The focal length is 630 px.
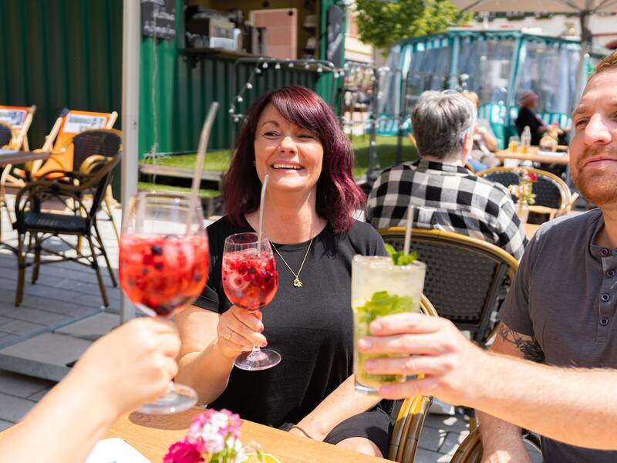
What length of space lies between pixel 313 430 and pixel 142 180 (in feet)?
23.5

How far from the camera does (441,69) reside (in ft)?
55.3

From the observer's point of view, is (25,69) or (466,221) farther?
(25,69)

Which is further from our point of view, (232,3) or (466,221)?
(232,3)

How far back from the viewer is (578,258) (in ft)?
5.16

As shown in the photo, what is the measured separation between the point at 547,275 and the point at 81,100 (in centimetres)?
796

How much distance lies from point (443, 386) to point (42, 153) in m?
4.07

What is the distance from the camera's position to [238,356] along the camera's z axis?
1.66 metres

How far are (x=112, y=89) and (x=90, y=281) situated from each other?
4.05 meters

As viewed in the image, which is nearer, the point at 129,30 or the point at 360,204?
the point at 360,204

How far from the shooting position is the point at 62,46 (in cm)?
837

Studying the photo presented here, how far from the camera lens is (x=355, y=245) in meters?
1.96

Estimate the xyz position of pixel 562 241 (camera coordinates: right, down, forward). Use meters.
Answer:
(0.66, 0.03, 1.63)

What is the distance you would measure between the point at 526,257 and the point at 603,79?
0.48 metres

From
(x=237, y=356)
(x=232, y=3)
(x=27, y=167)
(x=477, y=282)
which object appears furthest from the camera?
(x=232, y=3)

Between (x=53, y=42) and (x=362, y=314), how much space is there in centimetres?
866

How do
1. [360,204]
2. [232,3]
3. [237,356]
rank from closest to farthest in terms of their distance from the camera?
[237,356] → [360,204] → [232,3]

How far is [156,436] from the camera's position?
1251 millimetres

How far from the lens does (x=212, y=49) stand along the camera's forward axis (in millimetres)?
8430

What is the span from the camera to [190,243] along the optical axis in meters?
0.86

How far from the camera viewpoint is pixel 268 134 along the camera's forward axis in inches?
77.9

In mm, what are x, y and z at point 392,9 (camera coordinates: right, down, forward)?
(3011, -7906, 22391)

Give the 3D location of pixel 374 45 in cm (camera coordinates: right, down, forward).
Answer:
(250, -705, 2378)
